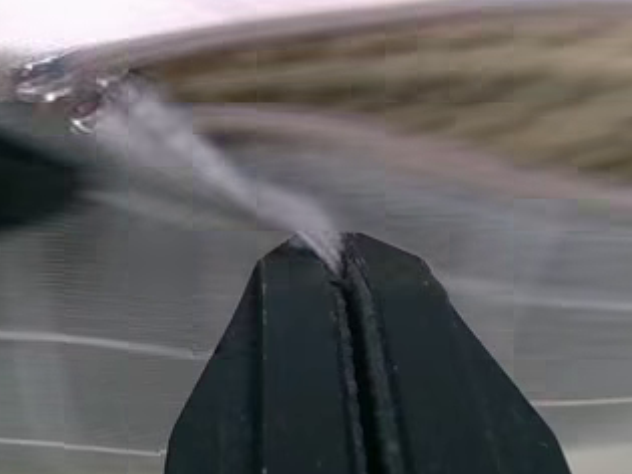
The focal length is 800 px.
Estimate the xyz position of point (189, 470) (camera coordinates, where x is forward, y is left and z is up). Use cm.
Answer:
(6.2, 1.0, -1.8)

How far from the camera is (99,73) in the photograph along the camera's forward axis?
9.2cm

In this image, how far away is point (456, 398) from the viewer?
0.068 metres

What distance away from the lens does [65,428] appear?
164 millimetres

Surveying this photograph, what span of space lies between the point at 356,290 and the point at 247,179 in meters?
0.025

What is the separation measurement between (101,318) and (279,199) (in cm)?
4.6

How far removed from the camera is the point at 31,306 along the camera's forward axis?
12.8 cm

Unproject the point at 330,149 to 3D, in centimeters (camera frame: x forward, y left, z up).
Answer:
(8.7, -0.1, 1.0)

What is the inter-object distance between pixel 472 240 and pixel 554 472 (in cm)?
5.1

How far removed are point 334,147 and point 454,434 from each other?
0.115 feet

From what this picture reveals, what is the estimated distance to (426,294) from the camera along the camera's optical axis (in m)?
0.080

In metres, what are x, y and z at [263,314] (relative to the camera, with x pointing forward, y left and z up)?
(0.076, 0.005, -0.007)

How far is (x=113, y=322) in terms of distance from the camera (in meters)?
0.128

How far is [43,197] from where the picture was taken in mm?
101

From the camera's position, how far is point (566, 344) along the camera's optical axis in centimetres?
13.2

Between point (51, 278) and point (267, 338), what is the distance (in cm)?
5.6

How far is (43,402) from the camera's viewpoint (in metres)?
0.155
